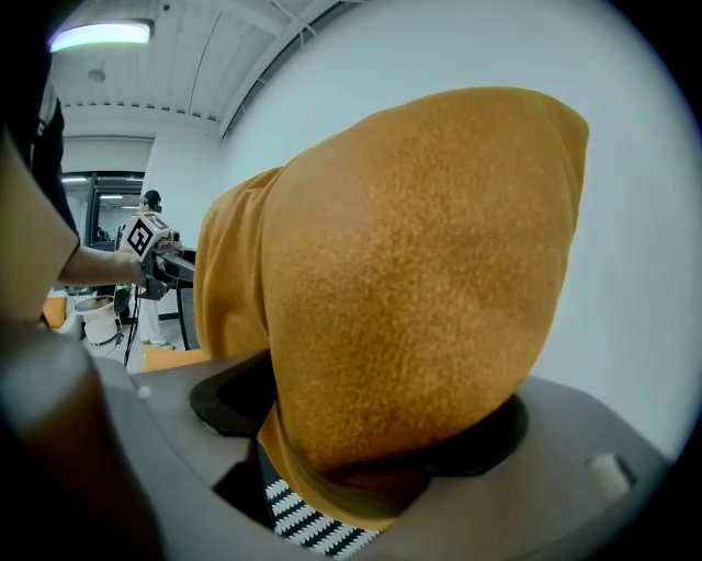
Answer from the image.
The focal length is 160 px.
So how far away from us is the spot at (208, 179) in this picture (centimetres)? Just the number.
147
